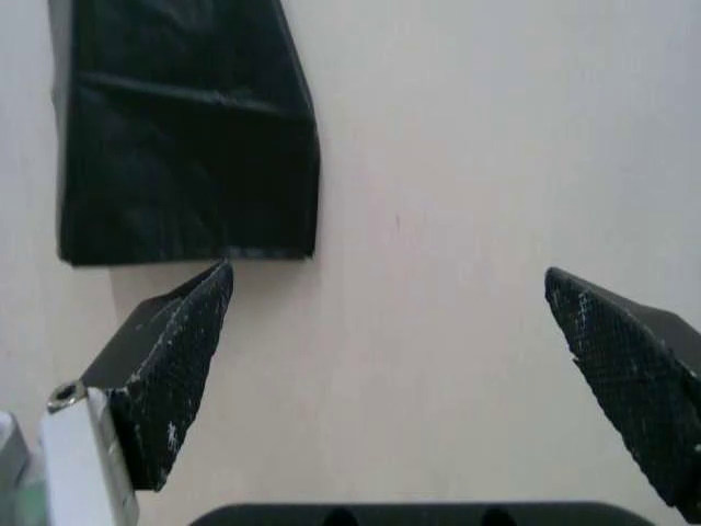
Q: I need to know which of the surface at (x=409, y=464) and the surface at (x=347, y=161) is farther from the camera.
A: The surface at (x=409, y=464) is deeper.
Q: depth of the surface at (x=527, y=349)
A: The depth is 420 millimeters.
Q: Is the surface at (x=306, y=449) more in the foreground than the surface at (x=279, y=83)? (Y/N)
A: N
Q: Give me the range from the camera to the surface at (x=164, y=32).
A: The depth is 312 millimeters.
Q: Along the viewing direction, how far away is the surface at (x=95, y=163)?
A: Estimated at 301 millimeters.
